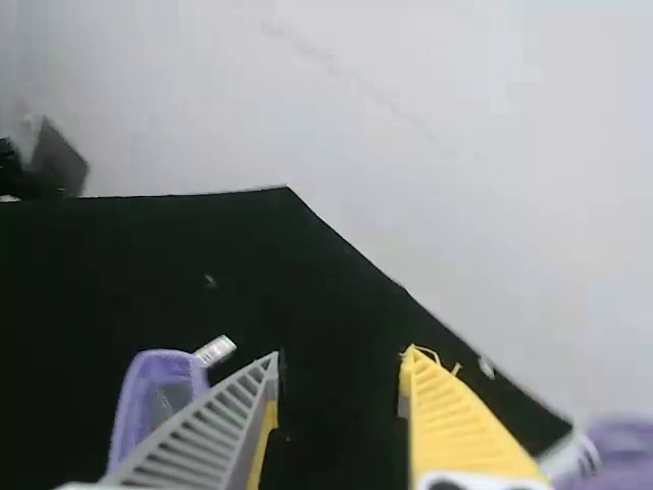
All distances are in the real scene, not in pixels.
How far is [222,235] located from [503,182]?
0.391 metres

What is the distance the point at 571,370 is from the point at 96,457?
58.3 cm

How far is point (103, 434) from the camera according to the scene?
0.349 metres

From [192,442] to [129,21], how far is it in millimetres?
1194

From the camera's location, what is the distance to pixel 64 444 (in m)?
0.331

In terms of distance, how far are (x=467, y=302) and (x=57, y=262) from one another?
0.542m

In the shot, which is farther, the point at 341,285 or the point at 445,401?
the point at 341,285

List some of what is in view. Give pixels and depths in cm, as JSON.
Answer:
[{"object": "white eraser", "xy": [214, 351], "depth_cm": 45.8}]

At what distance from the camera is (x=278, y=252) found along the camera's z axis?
25.38 inches

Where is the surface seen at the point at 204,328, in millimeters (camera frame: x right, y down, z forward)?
(-113, 89, 477)

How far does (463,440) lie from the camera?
9.0 centimetres

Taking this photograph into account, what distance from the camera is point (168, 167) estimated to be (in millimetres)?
1049

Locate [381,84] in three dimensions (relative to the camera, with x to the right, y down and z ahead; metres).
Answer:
(0.104, -0.246, 0.731)

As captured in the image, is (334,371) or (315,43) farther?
(315,43)

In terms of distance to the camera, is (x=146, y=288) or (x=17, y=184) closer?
(x=146, y=288)

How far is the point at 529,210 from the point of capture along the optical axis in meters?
0.629

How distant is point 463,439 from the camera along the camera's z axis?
90 millimetres

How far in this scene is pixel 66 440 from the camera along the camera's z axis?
1.095 ft
